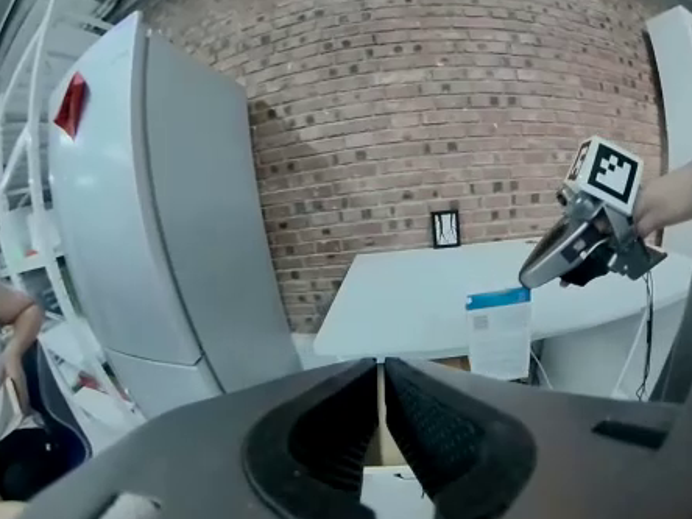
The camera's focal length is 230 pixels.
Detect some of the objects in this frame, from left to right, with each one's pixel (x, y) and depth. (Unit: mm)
1. black picture frame: [444, 225], 947 mm
2. blue and white box: [499, 323], 279 mm

